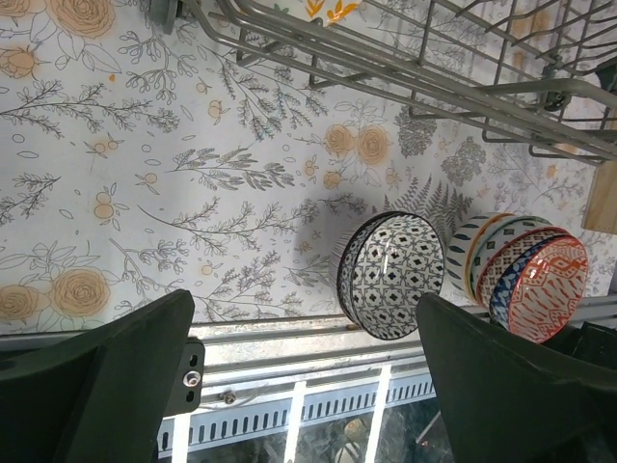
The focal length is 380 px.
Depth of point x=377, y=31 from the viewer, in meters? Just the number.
0.353

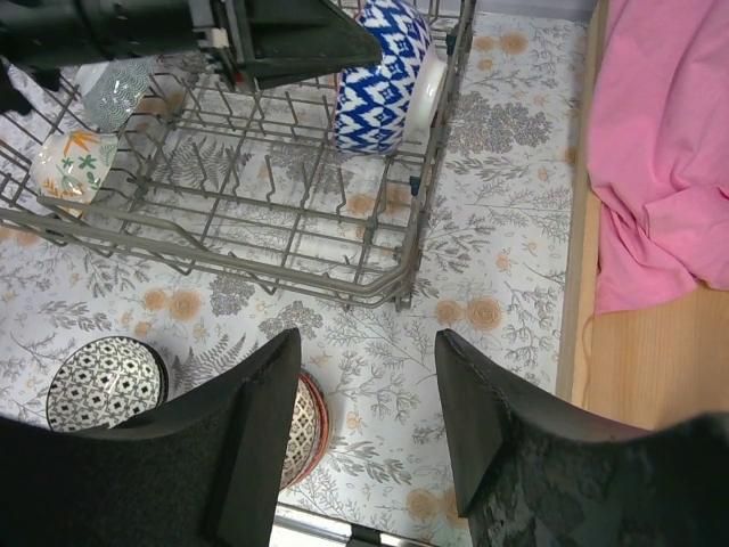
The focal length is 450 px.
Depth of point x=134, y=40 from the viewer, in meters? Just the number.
0.240

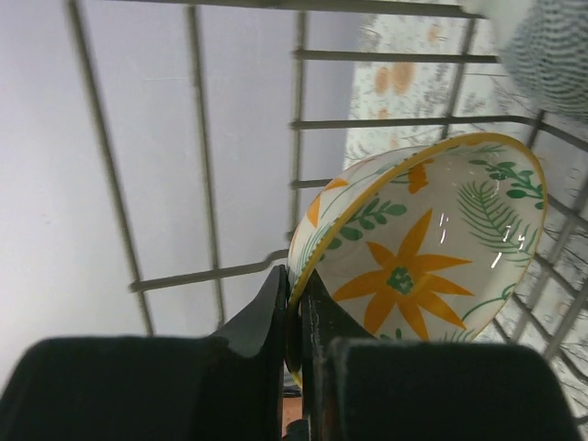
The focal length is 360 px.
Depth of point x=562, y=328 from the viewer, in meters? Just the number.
0.215

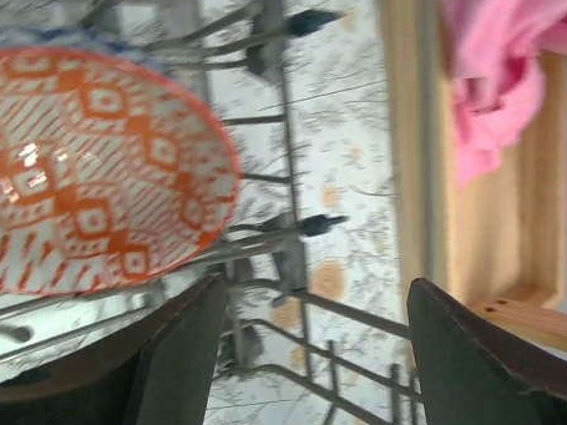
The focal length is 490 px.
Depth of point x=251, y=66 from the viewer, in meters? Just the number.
0.234

